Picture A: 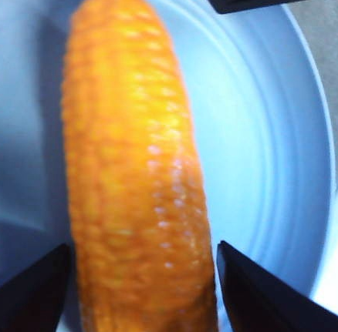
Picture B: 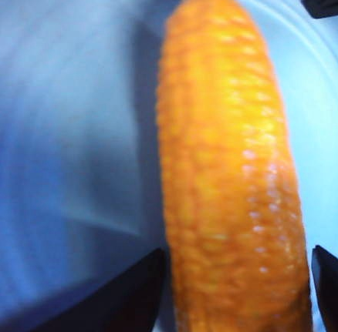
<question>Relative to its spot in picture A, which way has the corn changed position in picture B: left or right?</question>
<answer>Right.</answer>
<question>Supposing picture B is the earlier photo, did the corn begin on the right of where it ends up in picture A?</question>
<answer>Yes.</answer>
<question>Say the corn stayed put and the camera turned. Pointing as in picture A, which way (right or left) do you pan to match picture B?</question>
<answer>Left.</answer>
